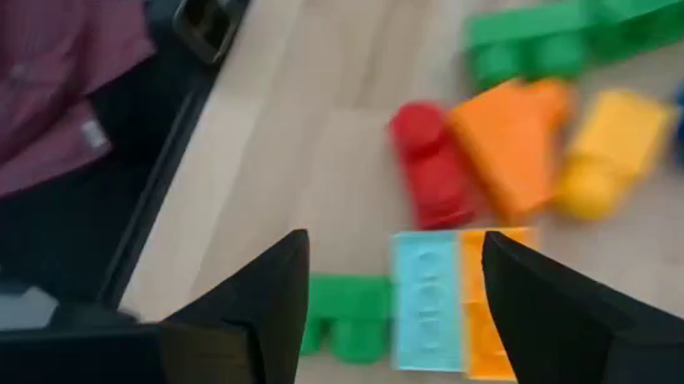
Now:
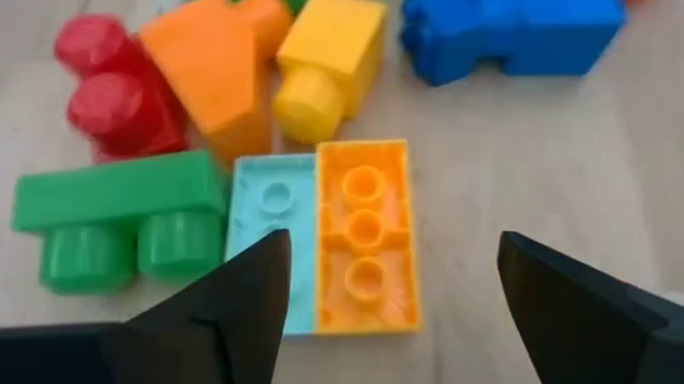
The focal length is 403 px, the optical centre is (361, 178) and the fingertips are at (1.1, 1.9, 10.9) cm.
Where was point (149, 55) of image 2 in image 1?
[456, 137]
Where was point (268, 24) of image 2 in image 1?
[554, 111]
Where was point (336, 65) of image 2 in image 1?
[623, 161]
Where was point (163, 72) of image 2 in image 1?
[468, 154]
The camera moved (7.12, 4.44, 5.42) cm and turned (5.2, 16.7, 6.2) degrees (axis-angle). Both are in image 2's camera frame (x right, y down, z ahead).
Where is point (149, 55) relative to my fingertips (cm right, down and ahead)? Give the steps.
Match in image 1: (456, 137)
Lens distortion: small
With the camera's turn undone = (456, 137) rotated by (-5.2, -16.7, -6.2) degrees = (334, 171)
Disparity in x = 334 - 149 = 185 px
Pixels from centre = 334 - 361 = -27 px
Depth = (focal length * move right - pixels from centre * move ahead) / disparity = (403 * 7.12 - (-27) * 5.42) / 185 = (2869.36 - (-146.34)) / 185 = 3015.7 / 185 = 16.3 cm
Right of the camera ≈ -8.7 cm
Down from the camera ≈ -5.1 cm
From the fingertips = (right, down, depth) - fingertips = (-8.7, -5.1, 16.3) - (1.1, 1.9, 10.9) = (-9.8, -7.0, 5.4) cm
Between the fingers? no
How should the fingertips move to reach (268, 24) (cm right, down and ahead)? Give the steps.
Match in image 1: (554, 111)
Lens distortion: small
With the camera's turn undone = (554, 111) rotated by (-5.2, -16.7, -6.2) degrees = (417, 140)
Disparity in x = 417 - 268 = 149 px
Pixels from centre = 417 - 361 = 56 px
Depth = (focal length * move right - pixels from centre * move ahead) / disparity = (403 * 7.12 - 56 * 5.42) / 149 = (2869.36 - 303.52) / 149 = 2565.84 / 149 = 17.2 cm
Right of the camera = (x - centre x) * depth / focal length = (268 - 361) * 17.2 / 403 = -4.0 cm
Down from the camera = (y - centre y) * depth / focal length = (24 - 178) * 17.2 / 403 = -6.6 cm
From the fingertips = (right, down, depth) - fingertips = (-4.0, -6.6, 17.2) - (1.1, 1.9, 10.9) = (-5.1, -8.5, 6.3) cm
Between the fingers? no
